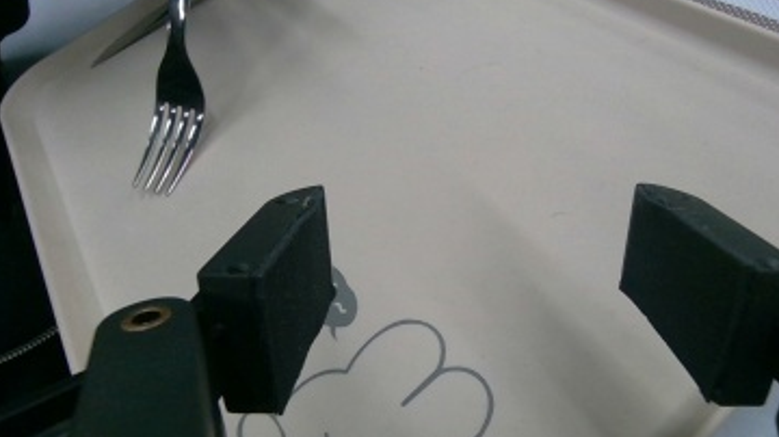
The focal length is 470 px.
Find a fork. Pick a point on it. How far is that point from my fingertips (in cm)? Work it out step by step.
Where the fingertips would meet: pixel (482, 254), depth ≈ 11.2 cm
Fork: pixel (176, 124), depth ≈ 23.2 cm
Forward = object depth - fingertip depth = 23.2 - 11.2 = 12.0 cm
Right of the fingertips ≈ -14.2 cm
Down from the fingertips ≈ -5.7 cm
Total distance = √(forward² + right² + down²) = √(12.0² + (-14.2)² + (-5.7)²) = 19.4 cm
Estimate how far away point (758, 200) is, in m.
0.150
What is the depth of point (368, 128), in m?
0.209
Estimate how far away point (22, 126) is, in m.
0.265
